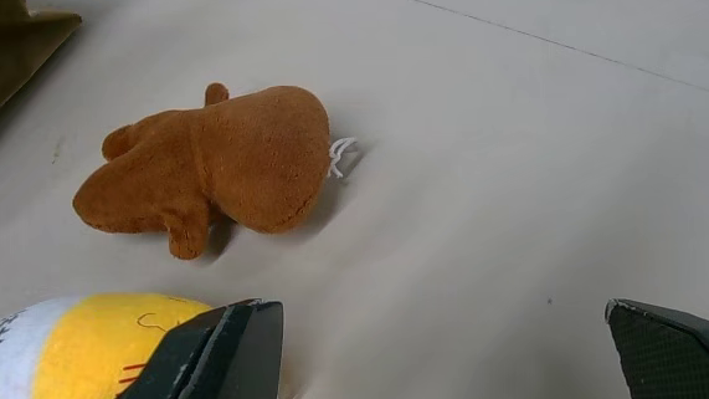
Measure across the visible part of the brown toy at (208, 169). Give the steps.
True span ≈ 10.6 cm
Edge pixels: (74, 208), (329, 134)
Span in the image = √((329 − 74)² + (208 − 134)²) = 266 px
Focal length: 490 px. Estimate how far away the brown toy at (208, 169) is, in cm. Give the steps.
Depth = focal length × true span ÷ span in the image = 490 × 10.6 ÷ 266 = 19.5 cm
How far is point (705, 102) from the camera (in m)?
0.236
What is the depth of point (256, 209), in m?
0.188
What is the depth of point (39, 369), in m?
0.136
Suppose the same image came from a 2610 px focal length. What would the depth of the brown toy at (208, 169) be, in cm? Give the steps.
Depth = focal length × true span ÷ span in the image = 2610 × 10.6 ÷ 266 = 104.0 cm
